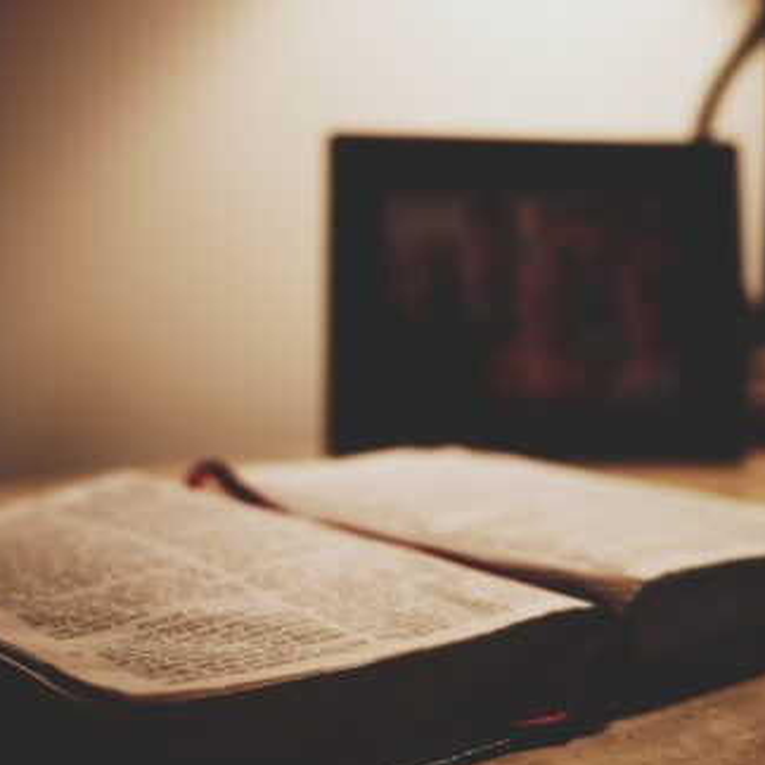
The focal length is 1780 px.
Prompt: From this photo, how wide is the framed photograph? Reply in plain English.
Response: Looks like 19.6 cm.

Prompt: Planning a pinch grasp on the dark wooden frame @ 541,174: how wide is it? Reply in plain English.
Response: About 19.8 cm across.

Prompt: Of the two, the framed photograph and the open book's right page @ 628,548, which one is farther back? Reply in plain English.
Response: Looks like the framed photograph.

Prompt: How far away from the viewer does the dark wooden frame @ 541,174 sit? Reply in plain English.
Response: 84.3 cm, roughly.

Prompt: Please report the distance between the lens and the open book's left page @ 181,586. Reply in plain English.
Response: The camera is 50.8 cm from the open book's left page @ 181,586.

